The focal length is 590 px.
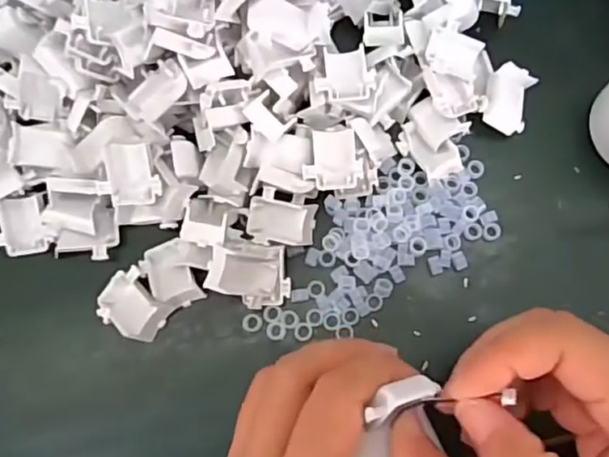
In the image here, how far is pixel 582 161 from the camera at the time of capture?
0.303 meters

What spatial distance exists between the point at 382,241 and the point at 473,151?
0.070 m

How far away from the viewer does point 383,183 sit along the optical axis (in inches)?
12.15

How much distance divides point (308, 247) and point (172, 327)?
0.260ft

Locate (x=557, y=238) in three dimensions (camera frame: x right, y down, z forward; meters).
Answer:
(0.132, 0.005, 0.297)

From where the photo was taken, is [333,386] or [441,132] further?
[441,132]

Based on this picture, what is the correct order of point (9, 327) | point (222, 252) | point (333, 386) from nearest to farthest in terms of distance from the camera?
1. point (333, 386)
2. point (222, 252)
3. point (9, 327)

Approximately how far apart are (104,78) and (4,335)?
0.138 meters

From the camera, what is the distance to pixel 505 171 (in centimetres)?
30.6

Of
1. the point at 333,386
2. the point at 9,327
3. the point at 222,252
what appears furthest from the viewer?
the point at 9,327

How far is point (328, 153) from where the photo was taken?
0.288 meters

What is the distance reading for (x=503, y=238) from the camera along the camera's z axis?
298mm

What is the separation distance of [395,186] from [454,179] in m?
0.032

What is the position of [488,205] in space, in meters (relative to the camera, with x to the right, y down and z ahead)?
(0.096, -0.012, 0.300)

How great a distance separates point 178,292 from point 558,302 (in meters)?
0.191

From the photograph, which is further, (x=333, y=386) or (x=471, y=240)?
(x=471, y=240)

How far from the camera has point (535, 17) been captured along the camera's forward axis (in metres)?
0.325

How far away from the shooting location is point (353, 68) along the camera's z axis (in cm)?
29.0

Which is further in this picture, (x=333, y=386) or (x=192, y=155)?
(x=192, y=155)

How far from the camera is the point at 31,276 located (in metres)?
0.323

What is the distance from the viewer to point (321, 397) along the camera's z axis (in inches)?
8.61

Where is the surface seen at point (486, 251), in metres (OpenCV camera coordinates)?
(0.094, 0.012, 0.299)

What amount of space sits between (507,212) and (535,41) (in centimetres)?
10.2
